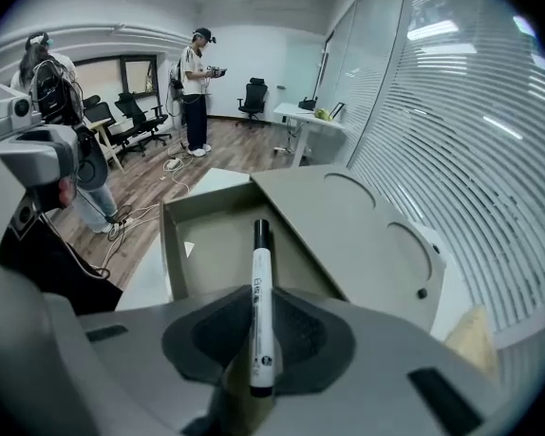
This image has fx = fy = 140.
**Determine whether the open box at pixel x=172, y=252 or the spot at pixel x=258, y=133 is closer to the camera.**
The open box at pixel x=172, y=252.

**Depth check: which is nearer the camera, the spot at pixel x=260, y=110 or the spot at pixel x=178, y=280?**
The spot at pixel x=178, y=280.

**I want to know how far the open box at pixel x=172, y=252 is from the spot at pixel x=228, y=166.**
~176.5 centimetres.

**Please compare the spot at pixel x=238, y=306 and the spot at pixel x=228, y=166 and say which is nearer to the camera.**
The spot at pixel x=238, y=306.

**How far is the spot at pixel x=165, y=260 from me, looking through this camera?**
~8.9 centimetres.

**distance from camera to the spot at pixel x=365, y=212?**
~16.4 centimetres.

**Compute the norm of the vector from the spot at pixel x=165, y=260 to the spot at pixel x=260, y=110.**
~350.4 centimetres.

